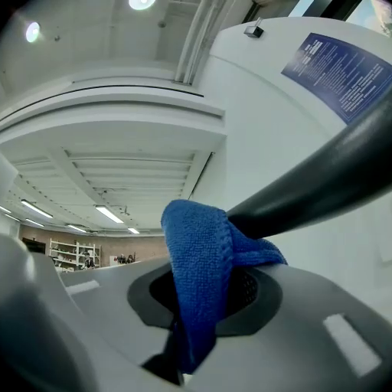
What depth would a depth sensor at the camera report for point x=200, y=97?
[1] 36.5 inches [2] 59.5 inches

1

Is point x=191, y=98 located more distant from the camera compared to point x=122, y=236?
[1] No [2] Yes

1

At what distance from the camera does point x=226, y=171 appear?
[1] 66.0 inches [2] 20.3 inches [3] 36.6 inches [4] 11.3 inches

3

